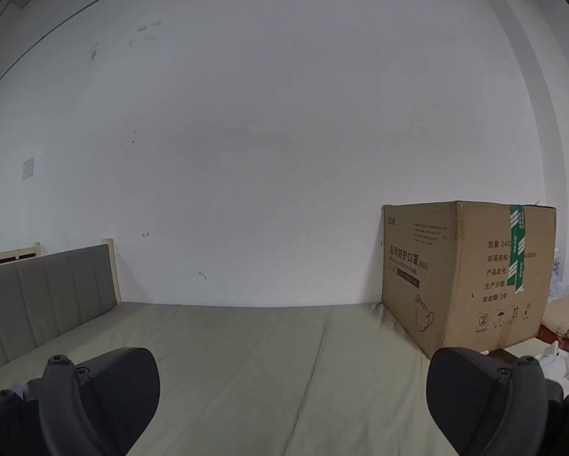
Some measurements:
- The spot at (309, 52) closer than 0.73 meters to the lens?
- no
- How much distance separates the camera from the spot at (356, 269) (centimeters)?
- approximately 115.4 centimeters
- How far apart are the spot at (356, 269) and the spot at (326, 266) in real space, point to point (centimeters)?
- approximately 15.3 centimeters
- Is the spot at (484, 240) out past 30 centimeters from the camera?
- yes
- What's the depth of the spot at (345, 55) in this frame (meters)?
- approximately 1.080 meters
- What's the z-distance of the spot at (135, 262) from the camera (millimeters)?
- approximately 1207 millimeters
